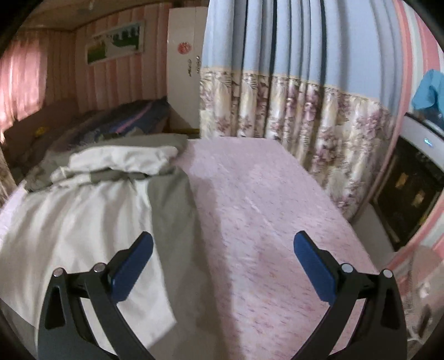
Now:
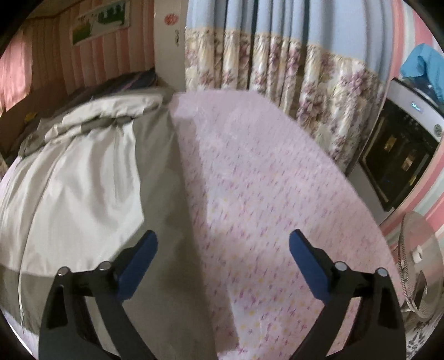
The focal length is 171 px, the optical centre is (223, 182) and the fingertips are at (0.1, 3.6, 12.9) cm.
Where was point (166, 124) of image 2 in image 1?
[186, 196]
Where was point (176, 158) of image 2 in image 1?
[198, 236]
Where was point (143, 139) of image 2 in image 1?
[160, 207]
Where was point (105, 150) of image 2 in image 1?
[117, 214]
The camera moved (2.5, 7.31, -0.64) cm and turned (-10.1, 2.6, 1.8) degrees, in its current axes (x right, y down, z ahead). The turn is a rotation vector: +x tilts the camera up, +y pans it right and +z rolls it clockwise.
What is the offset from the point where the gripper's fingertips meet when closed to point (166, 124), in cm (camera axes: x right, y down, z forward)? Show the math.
Same point in image 1: (186, 196)
Lens distortion: too large to triangulate
Depth by eye ≈ 25.9 cm
Right of the camera ≈ -9.2 cm
Down from the camera ≈ -9.4 cm
From the fingertips = (right, down, depth) - fingertips = (-9.2, -9.4, 25.9) - (0.1, 3.6, 12.9) = (-9.3, -13.0, 13.0) cm
Would closing now pinch that exact spot? no
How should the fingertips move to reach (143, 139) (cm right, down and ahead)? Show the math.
Same point in image 1: (160, 207)
Lens distortion: too large to triangulate
Depth by eye ≈ 25.5 cm
Right of the camera ≈ -13.2 cm
Down from the camera ≈ -7.1 cm
From the fingertips = (right, down, depth) - fingertips = (-13.2, -7.1, 25.5) - (0.1, 3.6, 12.9) = (-13.3, -10.7, 12.6) cm
Would closing now pinch that exact spot? no
